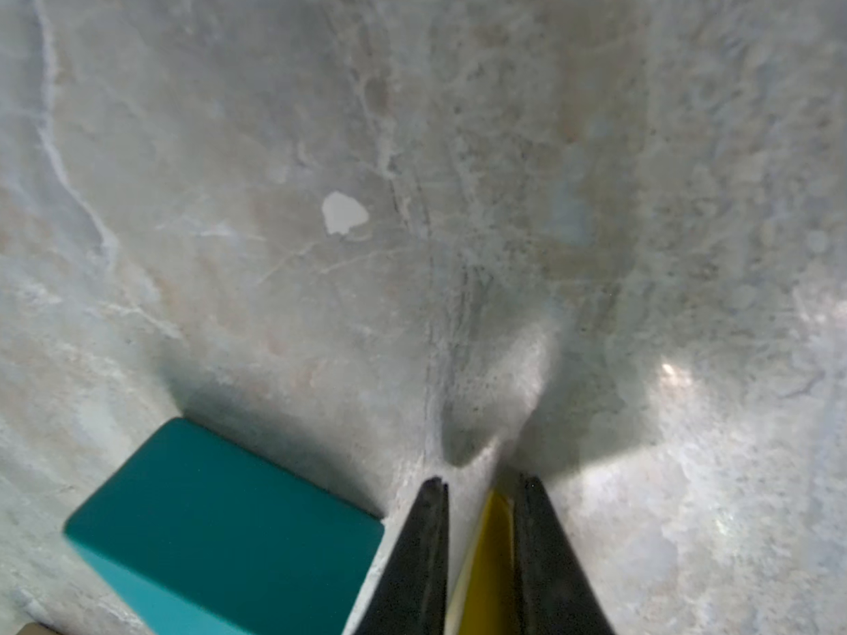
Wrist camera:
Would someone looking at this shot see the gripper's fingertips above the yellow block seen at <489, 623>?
Yes.
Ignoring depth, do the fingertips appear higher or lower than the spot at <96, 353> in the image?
Lower.
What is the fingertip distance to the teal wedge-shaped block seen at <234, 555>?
2.0 in.
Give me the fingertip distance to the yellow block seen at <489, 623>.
0.9 in.
